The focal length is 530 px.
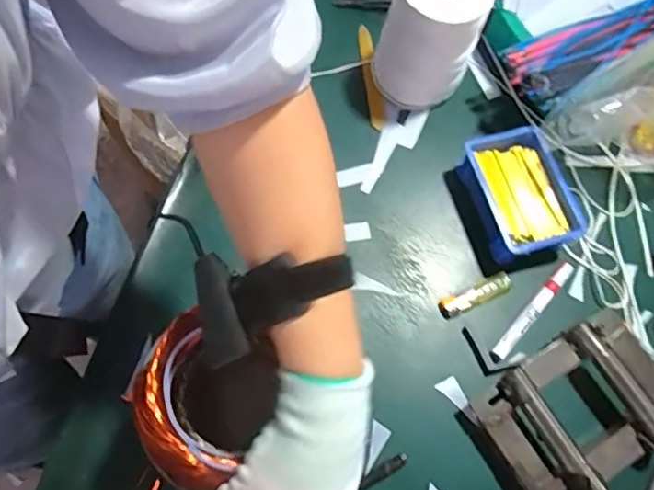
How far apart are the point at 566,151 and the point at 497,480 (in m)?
0.416

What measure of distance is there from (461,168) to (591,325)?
0.239 m

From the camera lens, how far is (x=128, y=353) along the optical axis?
0.598 m

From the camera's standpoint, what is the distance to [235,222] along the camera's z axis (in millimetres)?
320

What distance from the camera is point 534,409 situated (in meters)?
0.551

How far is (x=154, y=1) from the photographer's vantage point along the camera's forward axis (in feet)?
0.798

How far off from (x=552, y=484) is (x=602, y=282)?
0.247 m

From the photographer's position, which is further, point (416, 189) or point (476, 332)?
point (416, 189)

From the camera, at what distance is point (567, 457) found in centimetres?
53.6

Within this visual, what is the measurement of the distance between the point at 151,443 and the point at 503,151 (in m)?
0.514

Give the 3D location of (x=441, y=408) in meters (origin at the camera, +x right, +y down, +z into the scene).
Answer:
(0.126, 0.180, 0.595)

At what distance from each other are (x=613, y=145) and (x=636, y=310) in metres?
0.216

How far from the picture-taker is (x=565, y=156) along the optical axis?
2.318 feet

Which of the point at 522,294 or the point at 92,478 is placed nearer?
the point at 92,478

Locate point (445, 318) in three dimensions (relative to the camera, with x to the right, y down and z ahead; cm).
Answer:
(13.7, 8.5, 62.7)

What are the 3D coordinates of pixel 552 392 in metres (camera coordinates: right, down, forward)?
(0.256, 0.167, 0.620)

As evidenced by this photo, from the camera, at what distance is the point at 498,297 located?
0.637m

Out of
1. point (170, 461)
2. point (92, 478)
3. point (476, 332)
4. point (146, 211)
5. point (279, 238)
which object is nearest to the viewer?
point (279, 238)

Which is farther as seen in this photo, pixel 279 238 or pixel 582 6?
pixel 582 6

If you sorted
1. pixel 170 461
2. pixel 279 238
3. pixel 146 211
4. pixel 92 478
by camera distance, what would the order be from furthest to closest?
pixel 146 211 > pixel 92 478 > pixel 170 461 > pixel 279 238

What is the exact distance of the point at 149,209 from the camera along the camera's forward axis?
1504mm

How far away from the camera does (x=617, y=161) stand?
2.314 ft

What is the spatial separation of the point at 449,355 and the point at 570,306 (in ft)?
0.514
